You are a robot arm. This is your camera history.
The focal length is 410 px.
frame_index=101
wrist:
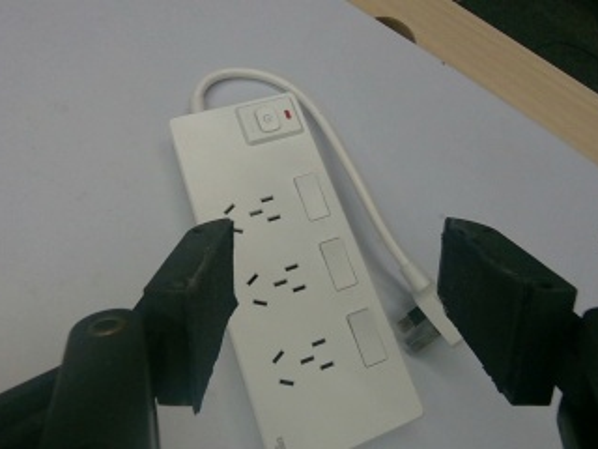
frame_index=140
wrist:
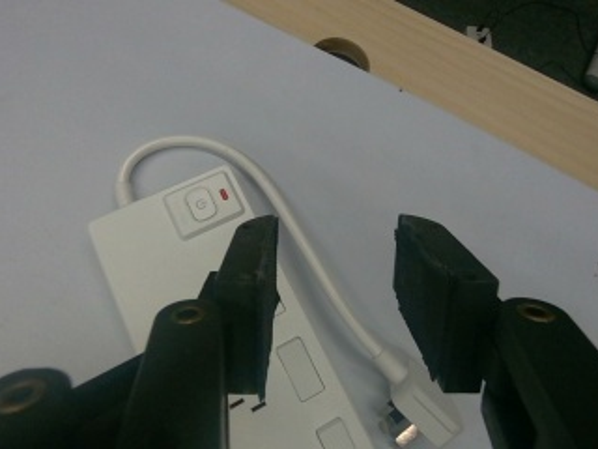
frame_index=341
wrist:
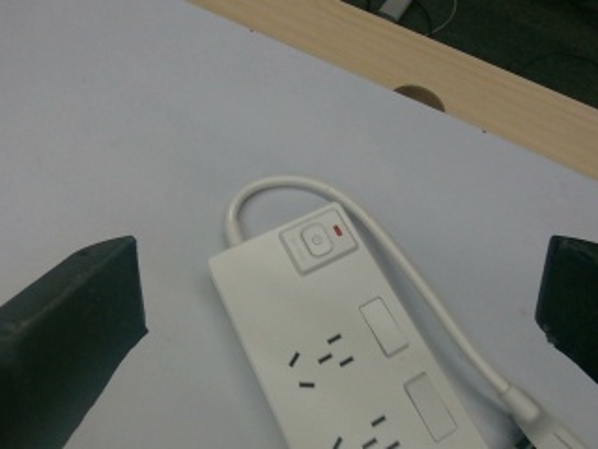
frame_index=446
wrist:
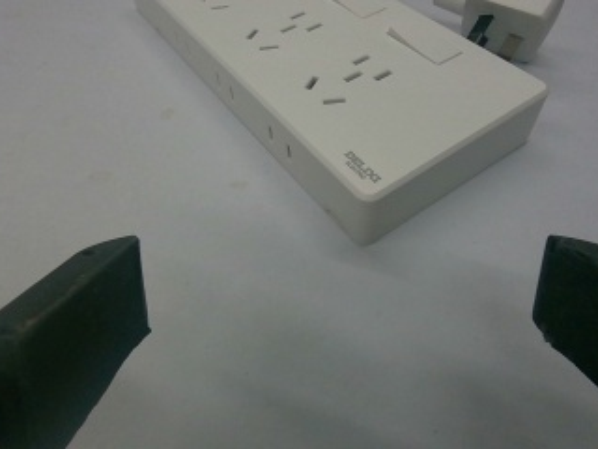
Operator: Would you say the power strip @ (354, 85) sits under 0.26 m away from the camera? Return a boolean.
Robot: true
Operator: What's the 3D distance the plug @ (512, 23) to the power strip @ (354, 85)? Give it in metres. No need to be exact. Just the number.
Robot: 0.08
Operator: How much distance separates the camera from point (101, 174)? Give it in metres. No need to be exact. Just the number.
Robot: 0.16
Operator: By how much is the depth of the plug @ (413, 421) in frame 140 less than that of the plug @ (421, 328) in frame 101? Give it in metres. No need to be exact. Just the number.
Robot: 0.04
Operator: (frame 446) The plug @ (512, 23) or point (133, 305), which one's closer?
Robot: point (133, 305)
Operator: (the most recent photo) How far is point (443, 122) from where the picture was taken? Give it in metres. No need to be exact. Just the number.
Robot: 0.14
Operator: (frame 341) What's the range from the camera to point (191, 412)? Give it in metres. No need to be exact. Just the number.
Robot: 0.21
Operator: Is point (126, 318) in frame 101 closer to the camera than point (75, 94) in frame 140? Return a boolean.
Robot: true
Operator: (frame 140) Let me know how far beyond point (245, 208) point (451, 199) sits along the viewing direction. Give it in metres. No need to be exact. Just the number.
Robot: 0.04
